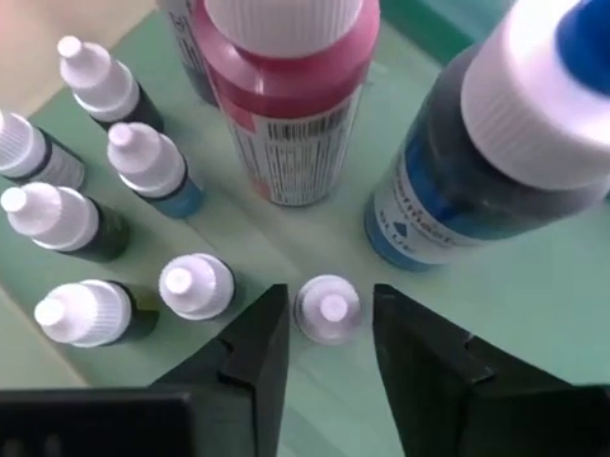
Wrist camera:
After rotating this photo by 180 degrees, is the pink-red bottle at (287, 88) to the right or left of the blue bottle at (503, 140)? -> right
If a divider is placed between the pink-red bottle at (287, 88) and the blue bottle at (503, 140), on which side of it in the image does the blue bottle at (503, 140) end up, right or left? -> right
